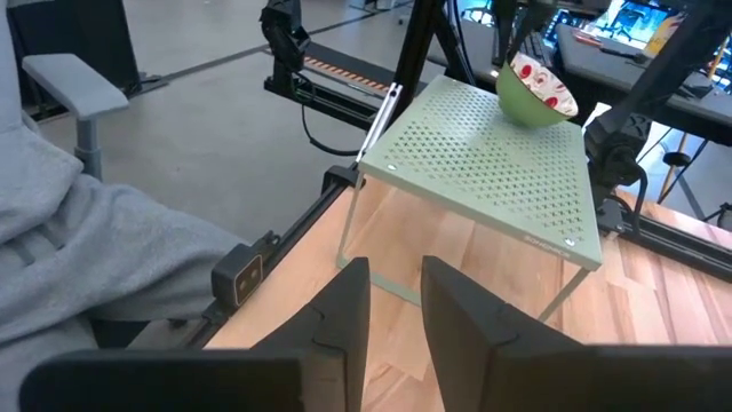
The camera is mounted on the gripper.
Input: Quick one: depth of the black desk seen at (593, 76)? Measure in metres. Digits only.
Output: 0.887
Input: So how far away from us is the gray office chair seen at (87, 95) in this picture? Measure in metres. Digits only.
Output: 0.728
